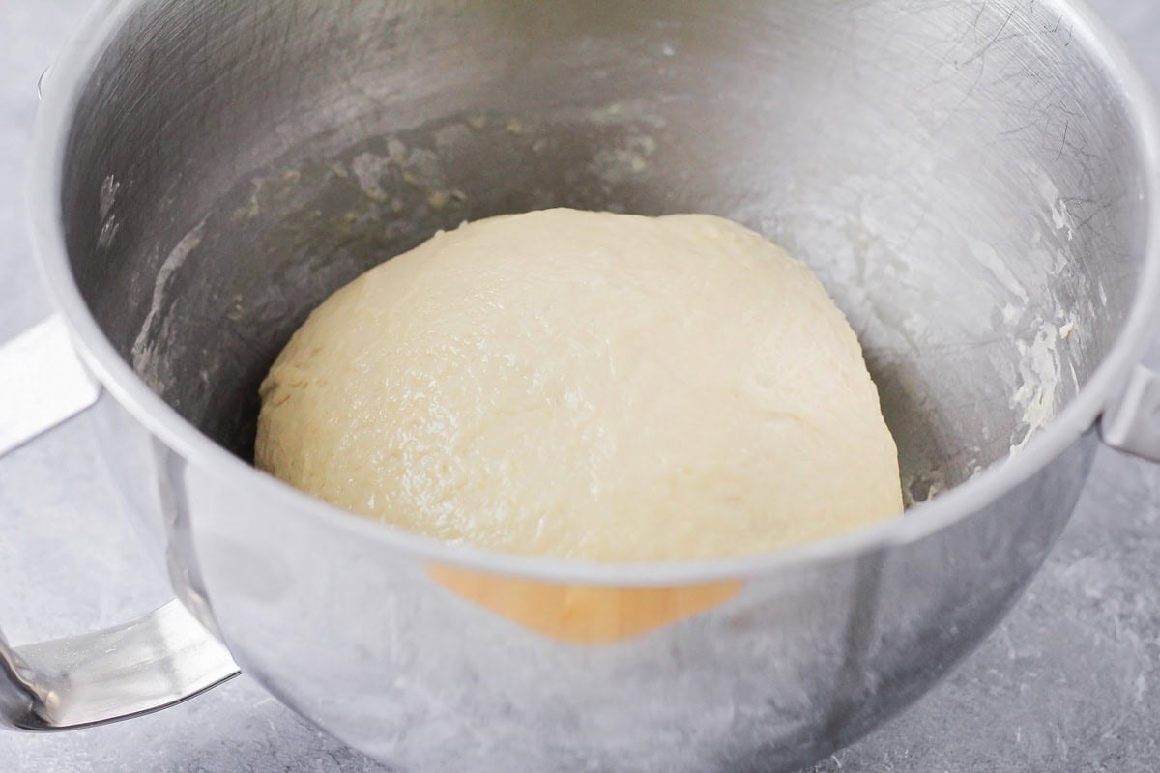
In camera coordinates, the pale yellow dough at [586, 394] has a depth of 42 cm.
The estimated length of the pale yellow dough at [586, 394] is 14 cm.
